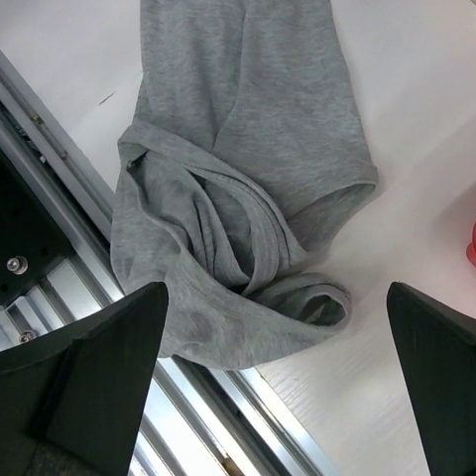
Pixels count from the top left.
What lateral direction should the gripper take to retreat from the grey garment located at [244, 154]? Answer: Right
Is it true that advancing the gripper 70 millimetres would make its fingertips overshoot the grey garment located at [244, 154]? Answer: No
